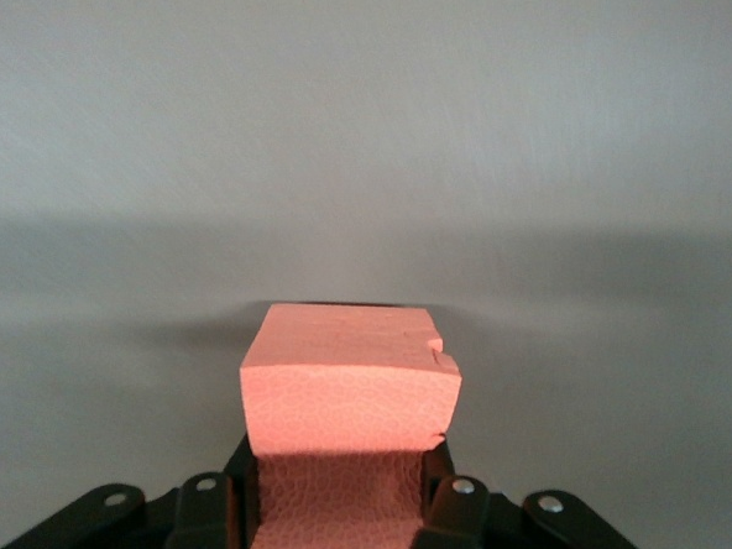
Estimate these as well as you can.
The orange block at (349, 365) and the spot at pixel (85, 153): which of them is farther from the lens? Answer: the spot at pixel (85, 153)
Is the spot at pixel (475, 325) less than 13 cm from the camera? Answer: no
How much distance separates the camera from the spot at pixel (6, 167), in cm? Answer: 18.7 cm
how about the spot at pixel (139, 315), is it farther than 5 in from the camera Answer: yes
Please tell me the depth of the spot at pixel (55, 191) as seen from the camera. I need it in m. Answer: 0.189 m
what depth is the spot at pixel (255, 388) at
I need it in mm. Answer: 126 mm
